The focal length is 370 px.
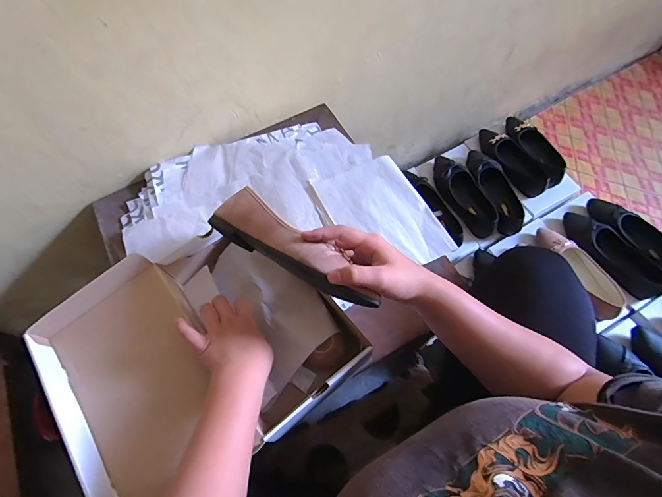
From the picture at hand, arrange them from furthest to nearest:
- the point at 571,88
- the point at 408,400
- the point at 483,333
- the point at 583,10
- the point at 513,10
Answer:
the point at 571,88, the point at 583,10, the point at 513,10, the point at 408,400, the point at 483,333

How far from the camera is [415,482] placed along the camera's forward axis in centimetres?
26.3

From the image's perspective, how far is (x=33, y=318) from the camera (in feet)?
2.821

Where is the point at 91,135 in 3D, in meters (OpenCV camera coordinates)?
(-0.380, -0.179, 0.591)

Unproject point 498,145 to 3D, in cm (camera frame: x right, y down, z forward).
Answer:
(45.1, -27.8, 100.6)

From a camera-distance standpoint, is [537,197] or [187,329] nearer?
[187,329]

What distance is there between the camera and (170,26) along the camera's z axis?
528mm

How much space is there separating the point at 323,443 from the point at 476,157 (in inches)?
31.47

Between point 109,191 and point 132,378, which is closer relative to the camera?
point 132,378

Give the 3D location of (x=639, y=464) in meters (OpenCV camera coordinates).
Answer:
(0.181, 0.127, 0.219)

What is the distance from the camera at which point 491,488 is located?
0.779 feet

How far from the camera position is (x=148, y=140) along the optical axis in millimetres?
644

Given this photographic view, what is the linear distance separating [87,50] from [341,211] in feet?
1.376

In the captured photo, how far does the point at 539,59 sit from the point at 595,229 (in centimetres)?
53.3

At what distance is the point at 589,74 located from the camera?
122.1cm

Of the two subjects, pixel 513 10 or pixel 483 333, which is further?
pixel 513 10

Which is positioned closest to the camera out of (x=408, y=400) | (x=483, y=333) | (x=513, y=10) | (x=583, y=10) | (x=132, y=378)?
(x=483, y=333)

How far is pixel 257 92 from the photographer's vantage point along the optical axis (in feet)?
2.227

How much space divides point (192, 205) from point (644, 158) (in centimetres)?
137.2

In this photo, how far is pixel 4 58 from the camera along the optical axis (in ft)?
1.511

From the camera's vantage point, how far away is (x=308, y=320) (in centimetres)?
49.8

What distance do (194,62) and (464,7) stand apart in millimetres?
549

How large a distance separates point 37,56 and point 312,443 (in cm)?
66.3
